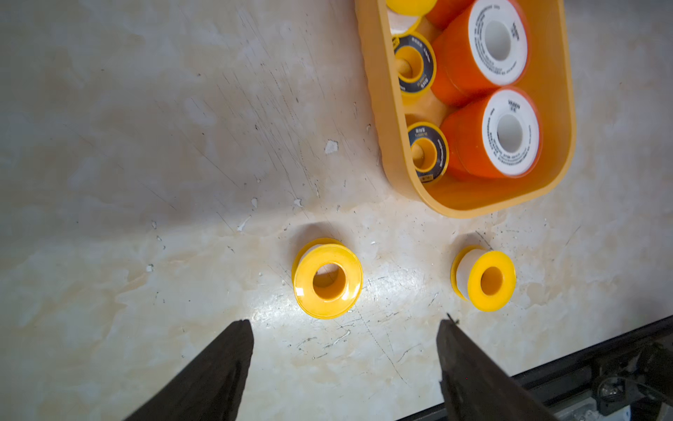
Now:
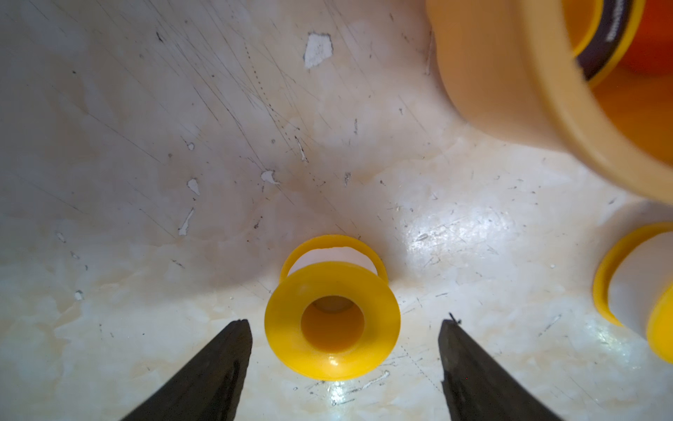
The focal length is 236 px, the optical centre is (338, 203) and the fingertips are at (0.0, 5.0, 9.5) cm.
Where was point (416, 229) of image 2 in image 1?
[369, 238]
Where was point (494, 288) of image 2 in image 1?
[406, 275]
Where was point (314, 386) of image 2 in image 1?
[302, 343]
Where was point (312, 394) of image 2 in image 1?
[300, 350]
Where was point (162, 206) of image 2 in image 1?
[231, 211]
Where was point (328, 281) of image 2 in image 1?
[331, 255]
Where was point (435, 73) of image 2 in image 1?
[381, 165]
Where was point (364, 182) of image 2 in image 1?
[346, 211]
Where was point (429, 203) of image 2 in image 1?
[376, 225]
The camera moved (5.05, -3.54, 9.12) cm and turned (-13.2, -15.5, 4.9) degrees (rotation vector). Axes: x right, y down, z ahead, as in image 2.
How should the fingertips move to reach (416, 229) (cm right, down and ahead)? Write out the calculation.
Match in image 1: (369, 238)
Lens distortion: small
With the camera's turn undone = (369, 238) rotated by (13.2, 15.5, -4.9) degrees = (439, 178)
Shift in y = 178 - 229 = -51 px
Pixels from centre = 178 - 203 = -25 px
Depth = (focal length * move down - pixels from centre * move ahead) / shift = (236 * (-3.54) - (-25) * 9.12) / (-51) = (-835.44 - (-228)) / (-51) = -607.44 / (-51) = 11.9 cm
Right of the camera = (x - centre x) * depth / focal length = (416 - 338) * 11.9 / 236 = 3.9 cm
Down from the camera = (y - centre y) * depth / focal length = (229 - 203) * 11.9 / 236 = 1.3 cm
From the fingertips = (right, down, depth) - fingertips = (3.9, 1.3, 11.9) - (0.0, 5.0, 9.5) = (3.9, -3.7, 2.4) cm
Would the fingertips close on that exact spot? no
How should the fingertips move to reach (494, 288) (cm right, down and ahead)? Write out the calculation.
Match in image 1: (406, 275)
Lens distortion: small
With the camera's turn undone = (406, 275) rotated by (13.2, 15.5, -4.9) degrees = (483, 214)
Shift in y = 214 - 288 = -74 px
Pixels from centre = 214 - 203 = 11 px
Depth = (focal length * move down - pixels from centre * move ahead) / shift = (236 * (-3.54) - 11 * 9.12) / (-74) = (-835.44 - 100.32) / (-74) = -935.76 / (-74) = 12.6 cm
Right of the camera: about 8.3 cm
Down from the camera: about 4.3 cm
From the fingertips = (right, down, depth) - fingertips = (8.3, 4.3, 12.6) - (0.0, 5.0, 9.5) = (8.3, -0.7, 3.1) cm
Would the fingertips close on that exact spot? no
